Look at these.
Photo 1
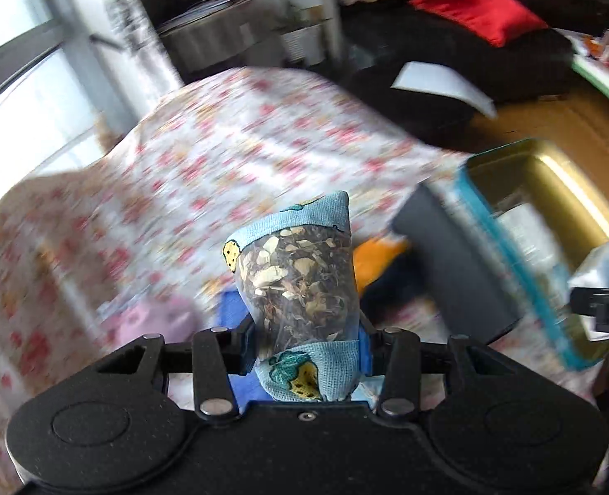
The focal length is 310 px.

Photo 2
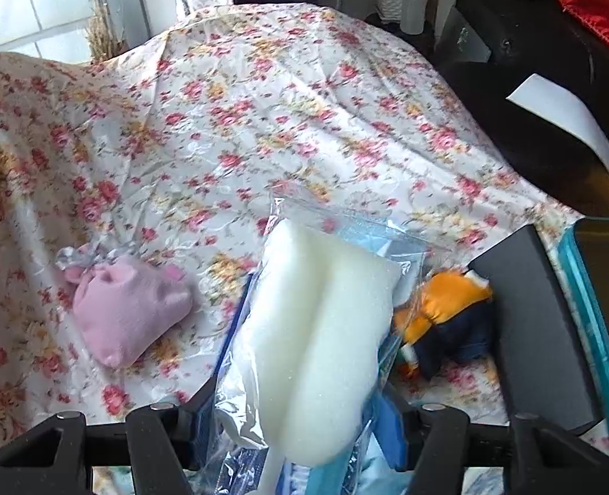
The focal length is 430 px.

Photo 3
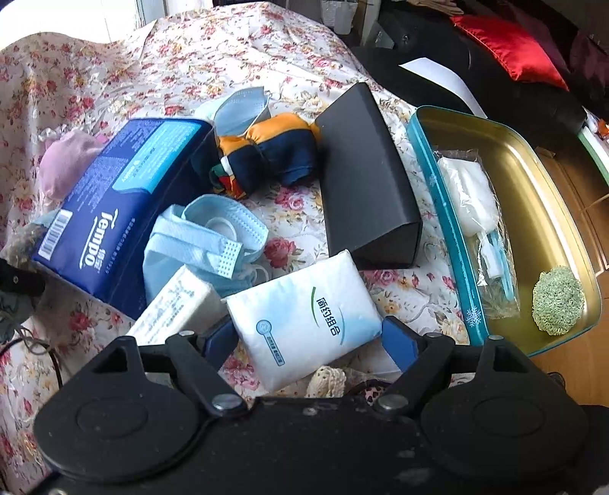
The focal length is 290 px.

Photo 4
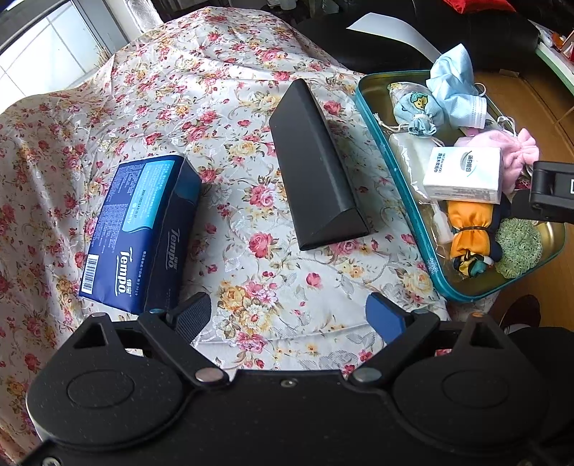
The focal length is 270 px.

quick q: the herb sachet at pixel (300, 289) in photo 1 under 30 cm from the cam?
Yes.
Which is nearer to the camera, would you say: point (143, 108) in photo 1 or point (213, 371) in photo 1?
Point (213, 371) in photo 1.
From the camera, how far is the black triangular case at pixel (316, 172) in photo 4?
20.4 cm.
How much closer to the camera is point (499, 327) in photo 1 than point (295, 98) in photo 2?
29.9 cm.
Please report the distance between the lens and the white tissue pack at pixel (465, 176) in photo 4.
17.9 cm.
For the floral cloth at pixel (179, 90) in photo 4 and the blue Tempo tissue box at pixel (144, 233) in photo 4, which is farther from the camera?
The floral cloth.
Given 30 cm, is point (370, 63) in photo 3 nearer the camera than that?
No.
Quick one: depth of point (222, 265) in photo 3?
14.8 cm.
